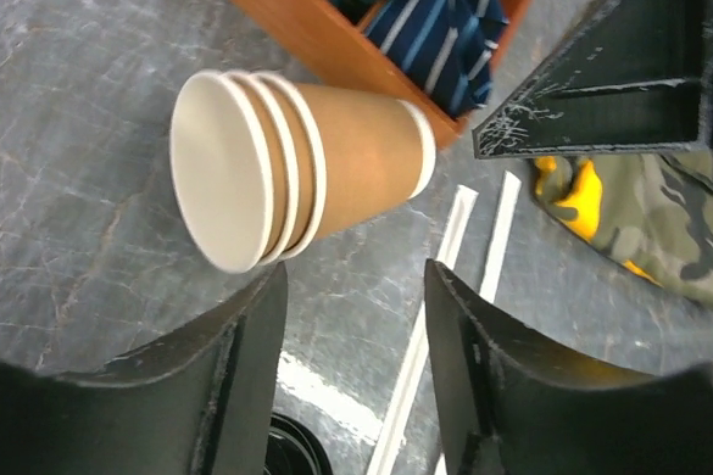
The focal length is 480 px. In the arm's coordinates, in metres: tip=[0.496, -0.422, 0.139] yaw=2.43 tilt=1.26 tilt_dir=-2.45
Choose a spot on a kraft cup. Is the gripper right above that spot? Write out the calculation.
Kraft cup: at (221, 160)
Where the gripper would land: (250, 317)
Gap right in the picture: about -0.035 m
Gap up in the picture: about 0.053 m
Picture right, in the arm's axes = (cos(yaw), sin(yaw)) = (cos(2.43), sin(2.43)) = (-0.757, 0.653)
Picture up, in the arm's axes = (-sin(yaw), cos(yaw)) = (-0.653, -0.757)
Move = gap right * picture right + gap up * picture up = -0.035 * (-0.757, 0.653) + 0.053 * (-0.653, -0.757) = (-0.008, -0.063) m
Goal = tip + move = (0.496, -0.422) + (-0.008, -0.063) = (0.488, -0.485) m
Length of the move = sqrt((-0.008)^2 + (-0.063)^2) = 0.064 m
Lined up (within 0.02 m)? 0.064 >= 0.02, so no
